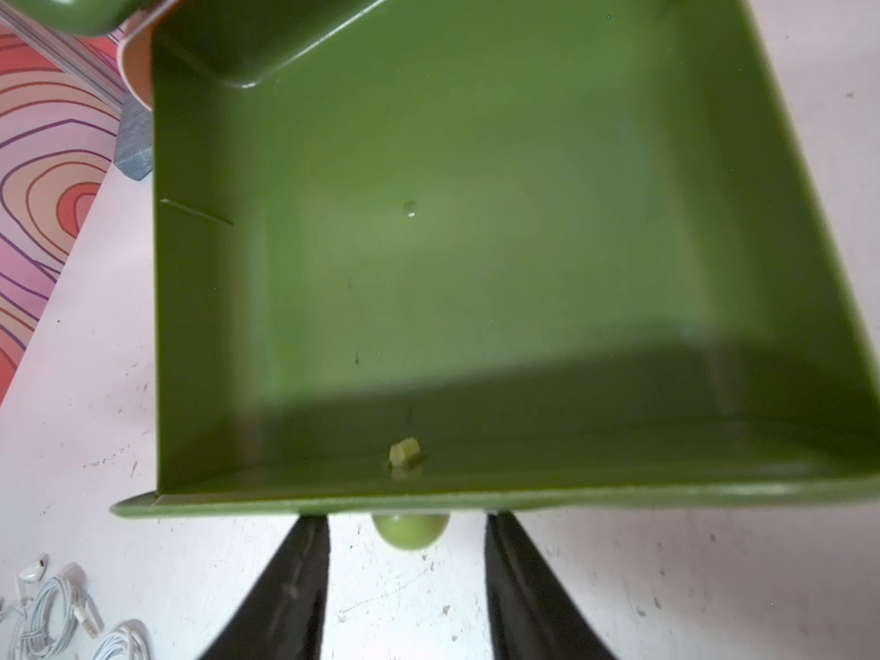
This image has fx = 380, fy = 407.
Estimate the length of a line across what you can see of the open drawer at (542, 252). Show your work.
Real span ≈ 19.3 cm
Edge pixels: (155, 252), (835, 252)
Span in the image = 835 − 155 = 680 px
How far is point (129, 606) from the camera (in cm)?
25.5
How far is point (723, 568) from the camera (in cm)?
13.1
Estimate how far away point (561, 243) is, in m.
0.118
